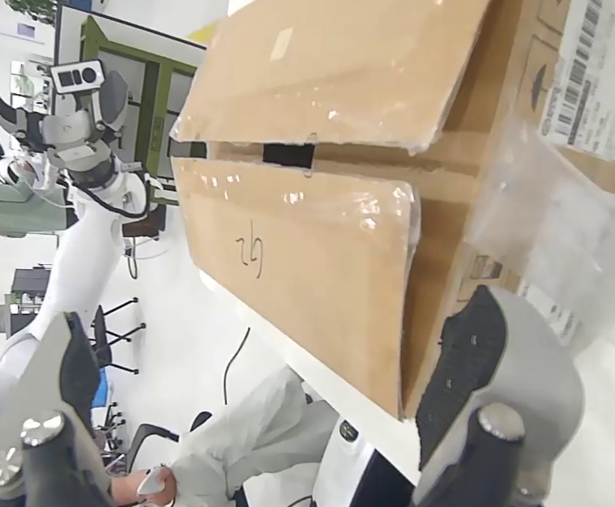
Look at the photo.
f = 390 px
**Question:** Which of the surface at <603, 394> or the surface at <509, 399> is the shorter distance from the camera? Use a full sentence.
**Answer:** Comparing how far the surface at <603, 394> and the surface at <509, 399> are from the camera, the nearer is the surface at <509, 399>.

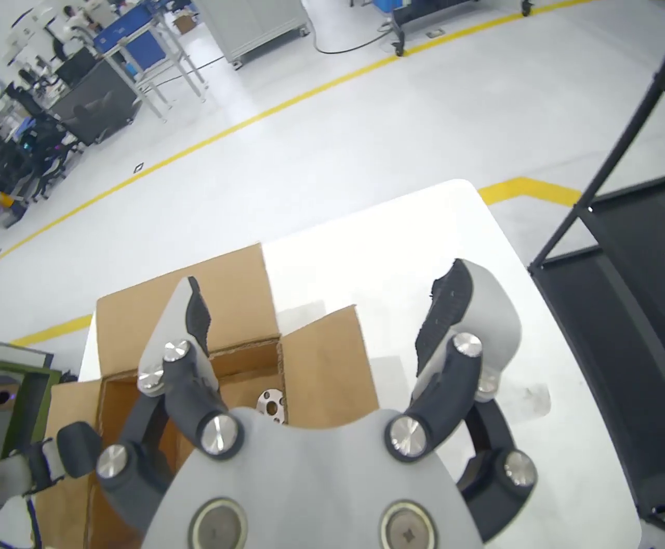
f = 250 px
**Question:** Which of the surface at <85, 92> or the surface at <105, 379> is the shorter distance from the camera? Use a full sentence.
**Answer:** Comparing how far the surface at <85, 92> and the surface at <105, 379> are from the camera, the nearer is the surface at <105, 379>.

